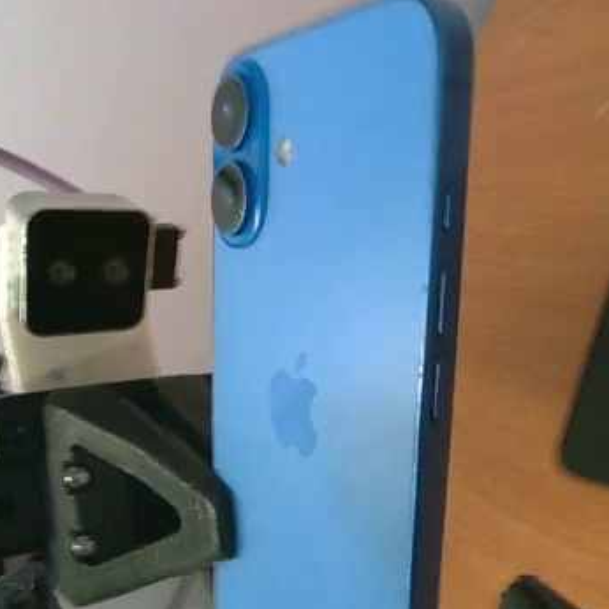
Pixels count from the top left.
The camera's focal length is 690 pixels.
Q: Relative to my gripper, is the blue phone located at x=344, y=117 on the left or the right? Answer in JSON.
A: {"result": "right"}
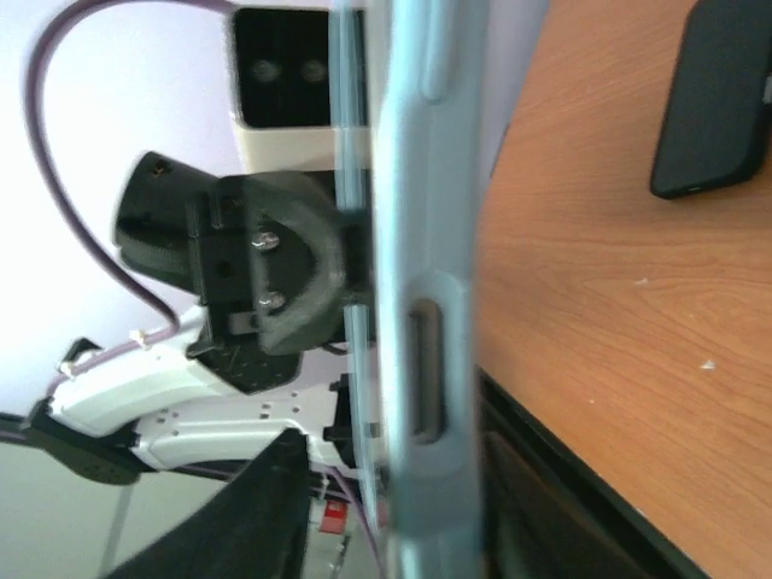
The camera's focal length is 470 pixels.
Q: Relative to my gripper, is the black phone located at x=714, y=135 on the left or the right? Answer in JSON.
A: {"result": "right"}
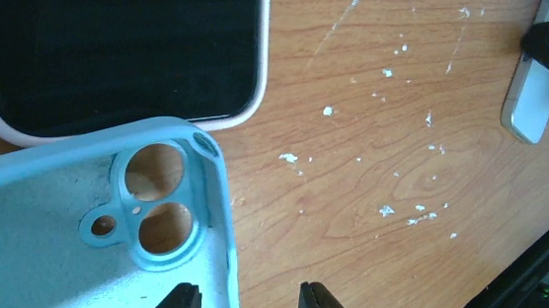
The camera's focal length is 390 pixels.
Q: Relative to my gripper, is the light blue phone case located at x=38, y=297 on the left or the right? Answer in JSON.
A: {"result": "left"}
